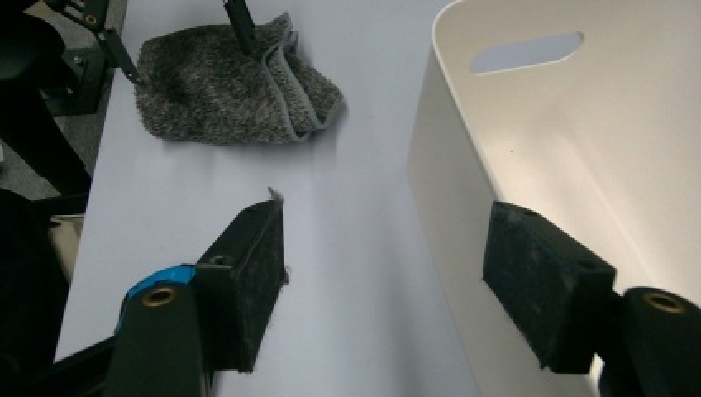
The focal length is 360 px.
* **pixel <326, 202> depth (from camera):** 306 mm
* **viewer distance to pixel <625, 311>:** 66 mm
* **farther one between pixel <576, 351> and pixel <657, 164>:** pixel <657, 164>
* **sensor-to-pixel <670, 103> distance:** 252 mm
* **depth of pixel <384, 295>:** 272 mm
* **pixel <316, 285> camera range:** 275 mm
